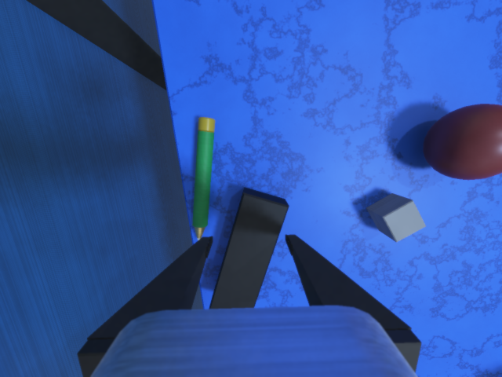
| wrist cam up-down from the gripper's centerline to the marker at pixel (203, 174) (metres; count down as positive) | -0.05 |
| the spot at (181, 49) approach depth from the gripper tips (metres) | 0.04 |
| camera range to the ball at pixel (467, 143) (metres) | 0.14 |
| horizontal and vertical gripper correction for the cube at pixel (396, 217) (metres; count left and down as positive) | [-0.12, -0.02] |
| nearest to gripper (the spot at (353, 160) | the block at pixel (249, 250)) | block at pixel (249, 250) |
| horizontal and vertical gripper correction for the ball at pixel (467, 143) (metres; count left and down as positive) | [-0.15, -0.08] |
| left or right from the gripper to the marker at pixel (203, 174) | left |
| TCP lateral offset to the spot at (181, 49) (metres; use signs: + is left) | 0.06 |
